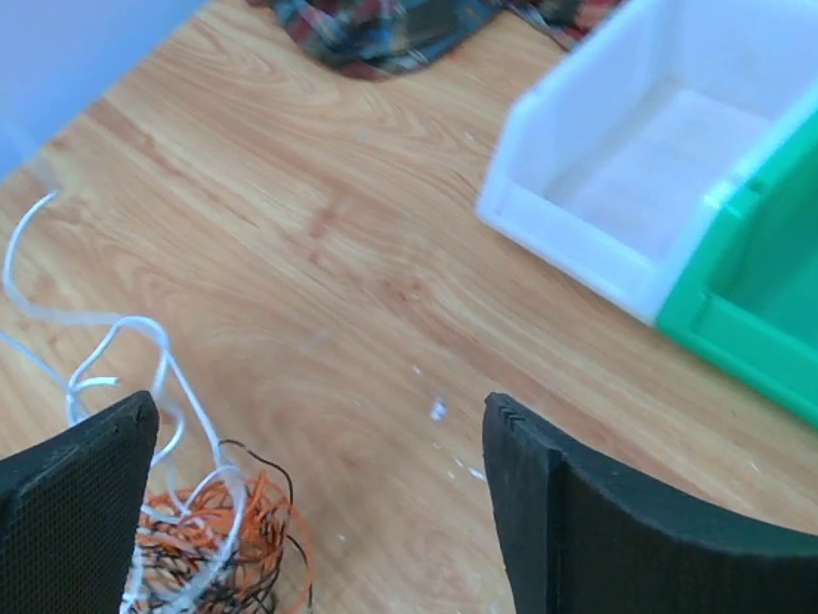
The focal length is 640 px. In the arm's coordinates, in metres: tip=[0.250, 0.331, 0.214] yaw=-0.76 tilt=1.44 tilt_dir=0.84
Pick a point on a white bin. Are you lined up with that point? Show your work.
White bin: pixel (658, 114)
Where the gripper would land if lowered vertically: (450, 579)
Gap right in the image ≈ 0.162 m
Gap up in the image ≈ 0.271 m
Image right, in the arm's axes = (cos(yaw), sin(yaw)) = (cos(-0.76), sin(-0.76)) = (0.725, -0.689)
Image up, in the arm's axes = (-sin(yaw), cos(yaw)) = (0.689, 0.725)
Move = gap right × image right + gap up × image up = 0.162 × (0.725, -0.689) + 0.271 × (0.689, 0.725) = (0.304, 0.085) m
New position = tip + move = (0.250, 0.331) + (0.304, 0.085) = (0.554, 0.416) m
Distance to move = √(0.304² + 0.085²) = 0.316 m
Lined up (within 0.02 m)? 0.316 ≥ 0.02, so no
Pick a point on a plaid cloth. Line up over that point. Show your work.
Plaid cloth: pixel (376, 25)
Where the gripper would land if lowered vertically: (450, 579)
Gap right in the image ≈ -0.016 m
Gap up in the image ≈ 0.407 m
Image right, in the arm's axes = (cos(yaw), sin(yaw)) = (cos(-0.76), sin(-0.76)) = (0.725, -0.689)
Image up, in the arm's axes = (-sin(yaw), cos(yaw)) = (0.689, 0.725)
Move = gap right × image right + gap up × image up = -0.016 × (0.725, -0.689) + 0.407 × (0.689, 0.725) = (0.269, 0.306) m
New position = tip + move = (0.250, 0.331) + (0.269, 0.306) = (0.519, 0.637) m
Distance to move = √(0.269² + 0.306²) = 0.407 m
Lined up before the move (within 0.02 m)? 0.407 ≥ 0.02, so no
